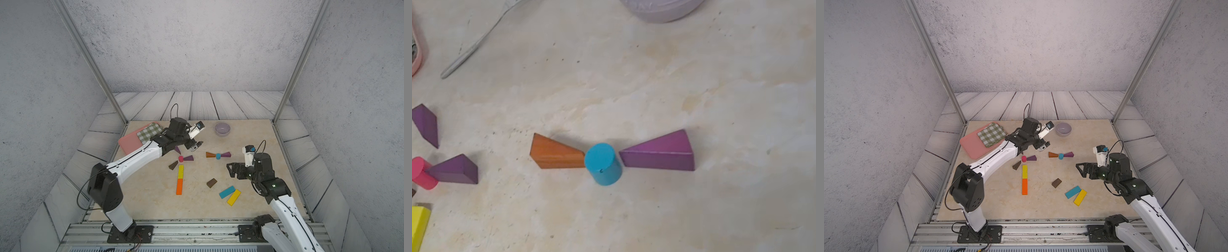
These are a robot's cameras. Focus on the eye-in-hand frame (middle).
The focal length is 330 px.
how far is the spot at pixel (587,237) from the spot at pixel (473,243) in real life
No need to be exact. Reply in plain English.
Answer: A straight line from the spot at pixel (473,243) to the spot at pixel (587,237) would be 132 millimetres long.
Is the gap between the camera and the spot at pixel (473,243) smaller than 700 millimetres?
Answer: Yes.
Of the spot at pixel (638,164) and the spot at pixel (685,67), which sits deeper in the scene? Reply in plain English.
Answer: From the camera's viewpoint, the farther of the spot at pixel (638,164) and the spot at pixel (685,67) is the spot at pixel (685,67).
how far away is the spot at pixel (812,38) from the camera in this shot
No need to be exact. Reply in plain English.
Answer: Seen from the camera, the spot at pixel (812,38) lies at a depth of 347 millimetres.
